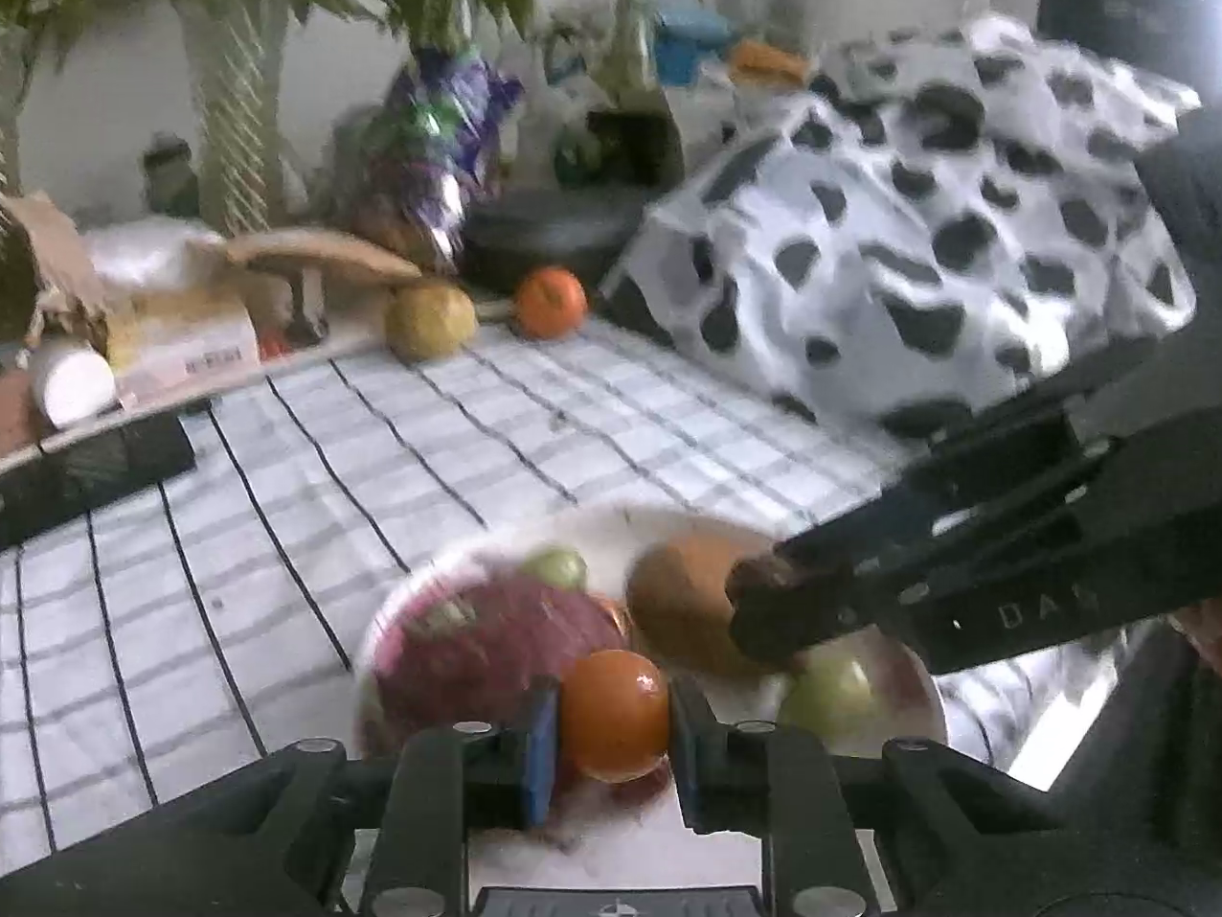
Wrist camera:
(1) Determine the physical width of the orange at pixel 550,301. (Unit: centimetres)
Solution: 5.3
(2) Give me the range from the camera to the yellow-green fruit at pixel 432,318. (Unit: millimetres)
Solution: 448
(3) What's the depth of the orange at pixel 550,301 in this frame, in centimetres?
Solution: 48.8
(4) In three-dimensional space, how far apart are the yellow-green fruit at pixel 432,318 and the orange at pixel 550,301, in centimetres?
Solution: 8.8
